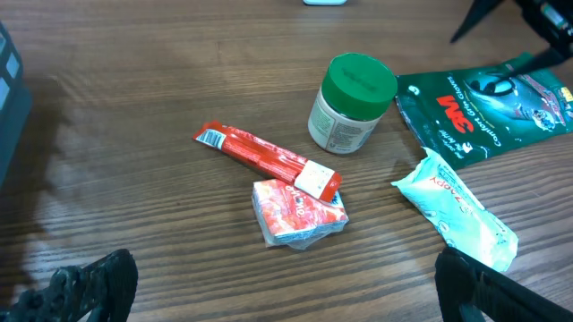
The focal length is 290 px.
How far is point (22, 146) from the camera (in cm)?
25.9
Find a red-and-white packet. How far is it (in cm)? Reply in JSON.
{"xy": [299, 171], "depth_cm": 25.2}
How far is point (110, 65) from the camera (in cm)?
32.8
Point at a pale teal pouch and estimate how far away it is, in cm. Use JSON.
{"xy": [470, 228], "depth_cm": 27.1}
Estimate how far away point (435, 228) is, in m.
0.288
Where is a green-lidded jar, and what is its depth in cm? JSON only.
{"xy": [359, 88], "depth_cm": 25.4}
